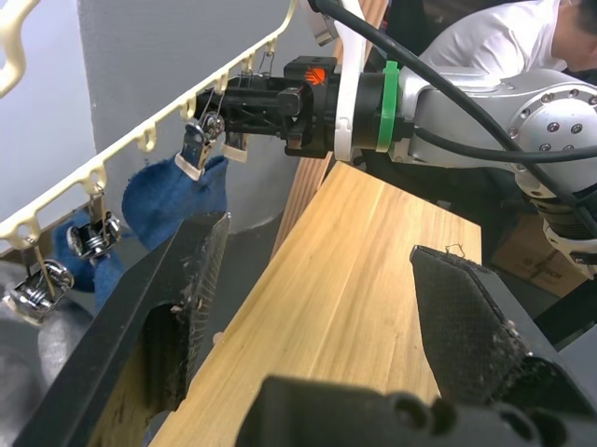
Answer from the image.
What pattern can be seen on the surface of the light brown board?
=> The board shows a natural wood grain running along its length.
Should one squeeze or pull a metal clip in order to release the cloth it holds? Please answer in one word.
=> Squeeze
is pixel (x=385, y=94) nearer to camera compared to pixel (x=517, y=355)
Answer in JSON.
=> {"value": false}
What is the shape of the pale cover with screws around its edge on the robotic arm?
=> The cover is round, like a disc.
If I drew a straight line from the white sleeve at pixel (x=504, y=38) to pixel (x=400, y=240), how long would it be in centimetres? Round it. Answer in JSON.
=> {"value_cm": 69}
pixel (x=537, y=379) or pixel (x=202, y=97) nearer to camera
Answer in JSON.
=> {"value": "pixel (x=537, y=379)"}
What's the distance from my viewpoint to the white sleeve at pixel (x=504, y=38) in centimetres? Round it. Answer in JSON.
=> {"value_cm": 88}
